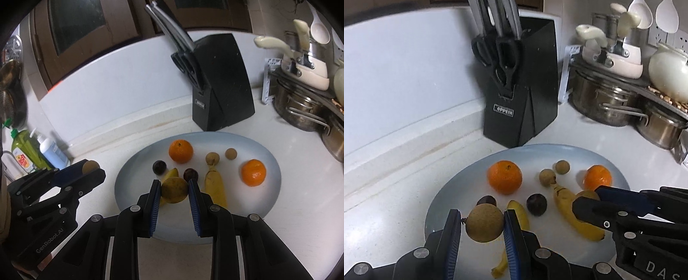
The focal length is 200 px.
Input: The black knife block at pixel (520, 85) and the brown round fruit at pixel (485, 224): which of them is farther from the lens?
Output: Probably the black knife block.
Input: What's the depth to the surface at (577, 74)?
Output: That's 50.3 cm.
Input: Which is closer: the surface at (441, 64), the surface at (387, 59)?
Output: Should be the surface at (387, 59).
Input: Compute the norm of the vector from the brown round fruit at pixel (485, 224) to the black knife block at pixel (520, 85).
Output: It comes to 25.2 cm.
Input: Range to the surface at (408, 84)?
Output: I'd estimate 27.4 cm.
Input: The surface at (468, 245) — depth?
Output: Roughly 20.8 cm from the viewpoint.
